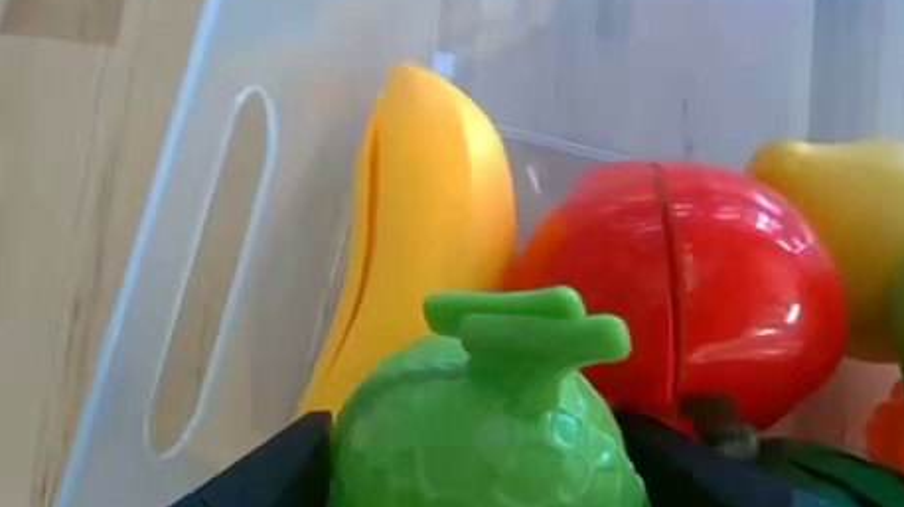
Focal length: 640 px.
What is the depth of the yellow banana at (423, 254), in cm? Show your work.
True span ≈ 3.2 cm
Edge pixels: (351, 237), (505, 273)
Span in pixels = √((505 − 351)² + (273 − 237)²) = 158 px
Distance = focal length × true span ÷ span in pixels = 640 × 3.2 ÷ 158 = 13.0 cm
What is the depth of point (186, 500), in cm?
7.3
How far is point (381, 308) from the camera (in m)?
0.12
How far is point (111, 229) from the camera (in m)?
0.16
